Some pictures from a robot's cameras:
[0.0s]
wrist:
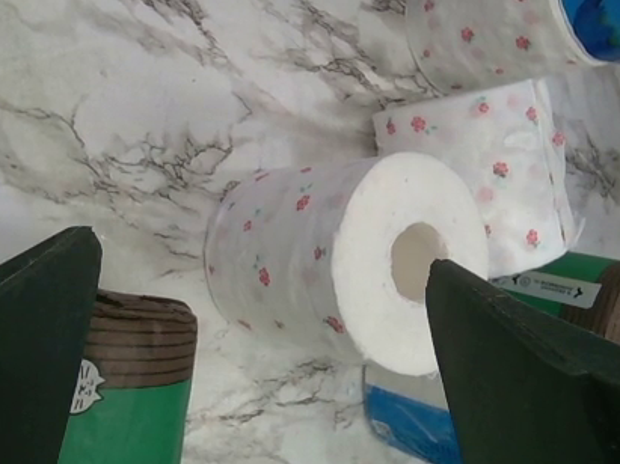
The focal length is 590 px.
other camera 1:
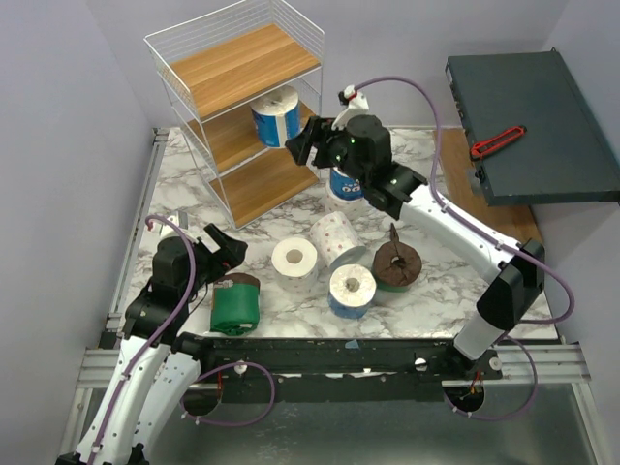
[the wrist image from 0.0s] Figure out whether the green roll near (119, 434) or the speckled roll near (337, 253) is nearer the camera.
the green roll
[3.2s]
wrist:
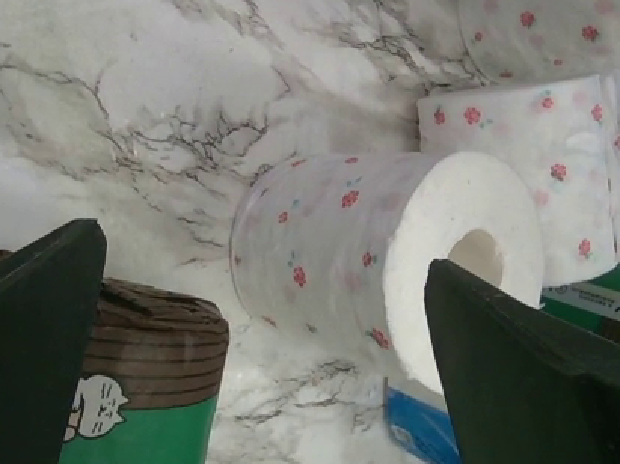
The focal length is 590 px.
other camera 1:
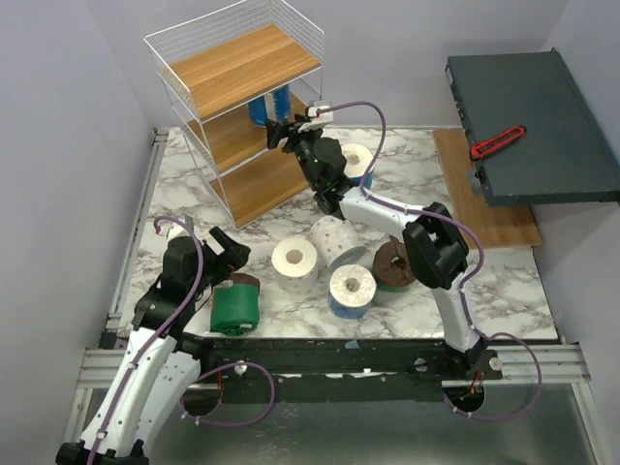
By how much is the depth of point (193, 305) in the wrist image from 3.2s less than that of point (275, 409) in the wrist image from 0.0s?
0.149 metres
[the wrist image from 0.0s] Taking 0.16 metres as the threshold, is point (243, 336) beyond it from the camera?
yes
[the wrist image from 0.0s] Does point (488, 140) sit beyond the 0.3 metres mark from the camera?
yes
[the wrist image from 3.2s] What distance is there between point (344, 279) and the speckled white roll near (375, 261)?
0.019 metres
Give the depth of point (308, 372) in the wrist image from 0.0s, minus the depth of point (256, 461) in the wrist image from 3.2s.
0.054 metres
